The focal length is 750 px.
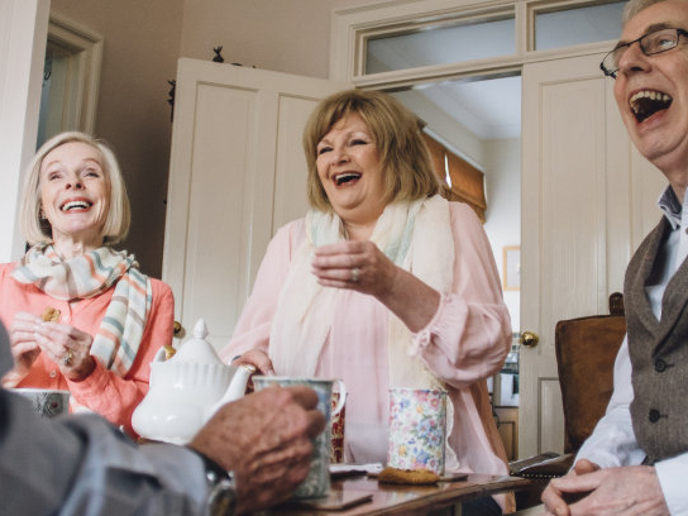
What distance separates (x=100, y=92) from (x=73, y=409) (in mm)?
2736

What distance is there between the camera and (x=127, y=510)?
1.74ft

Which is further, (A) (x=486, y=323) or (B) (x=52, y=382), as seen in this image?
(B) (x=52, y=382)

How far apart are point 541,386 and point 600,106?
138 centimetres

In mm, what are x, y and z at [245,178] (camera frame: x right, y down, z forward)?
(-514, -415, 3965)

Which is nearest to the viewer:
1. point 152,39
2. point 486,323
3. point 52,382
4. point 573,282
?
point 486,323

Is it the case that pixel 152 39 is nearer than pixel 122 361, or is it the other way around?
pixel 122 361

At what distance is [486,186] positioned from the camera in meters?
8.28

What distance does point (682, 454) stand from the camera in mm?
1109

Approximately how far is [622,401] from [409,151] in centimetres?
80

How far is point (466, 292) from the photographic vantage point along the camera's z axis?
63.5 inches

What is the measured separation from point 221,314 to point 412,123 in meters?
2.13

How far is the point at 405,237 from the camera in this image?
1.73 metres

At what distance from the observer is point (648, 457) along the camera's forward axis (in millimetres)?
1272

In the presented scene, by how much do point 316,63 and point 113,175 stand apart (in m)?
2.47

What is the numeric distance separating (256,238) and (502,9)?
1.76 m

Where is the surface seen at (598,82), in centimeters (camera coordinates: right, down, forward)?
(124, -85, 366)

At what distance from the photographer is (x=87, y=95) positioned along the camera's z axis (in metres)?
3.93

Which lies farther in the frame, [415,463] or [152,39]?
[152,39]

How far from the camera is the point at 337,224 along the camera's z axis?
184 cm

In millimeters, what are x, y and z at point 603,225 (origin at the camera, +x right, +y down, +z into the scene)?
(1232, -153, 3550)

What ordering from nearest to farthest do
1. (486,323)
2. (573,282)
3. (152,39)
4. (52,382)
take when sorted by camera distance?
(486,323), (52,382), (573,282), (152,39)

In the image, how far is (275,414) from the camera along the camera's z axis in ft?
2.43
